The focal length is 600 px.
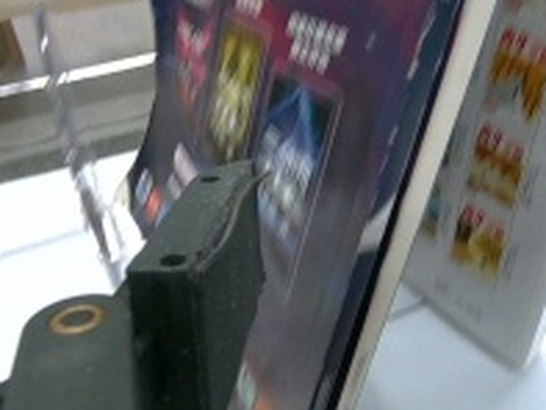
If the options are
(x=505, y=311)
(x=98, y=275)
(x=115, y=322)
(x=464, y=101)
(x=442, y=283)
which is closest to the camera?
(x=115, y=322)

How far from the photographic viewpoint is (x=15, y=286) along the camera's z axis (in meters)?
0.315

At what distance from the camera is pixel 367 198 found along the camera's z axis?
0.482 ft

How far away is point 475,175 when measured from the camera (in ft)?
0.727

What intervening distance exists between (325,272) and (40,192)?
0.253 metres

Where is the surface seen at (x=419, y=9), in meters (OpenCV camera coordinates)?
(0.031, -0.042, 0.123)

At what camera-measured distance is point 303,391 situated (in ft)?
0.620

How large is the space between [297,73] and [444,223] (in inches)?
4.21

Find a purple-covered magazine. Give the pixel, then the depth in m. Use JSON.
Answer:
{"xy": [331, 9], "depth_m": 0.155}

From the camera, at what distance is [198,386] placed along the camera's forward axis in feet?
0.255

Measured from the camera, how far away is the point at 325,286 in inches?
6.68

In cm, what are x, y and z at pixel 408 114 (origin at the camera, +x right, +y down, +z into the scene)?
(3.1, -2.0, 13.2)

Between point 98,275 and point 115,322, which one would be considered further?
point 98,275

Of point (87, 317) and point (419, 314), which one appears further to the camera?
point (419, 314)

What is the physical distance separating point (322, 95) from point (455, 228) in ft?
0.352

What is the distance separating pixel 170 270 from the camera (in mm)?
74

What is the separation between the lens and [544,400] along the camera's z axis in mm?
236
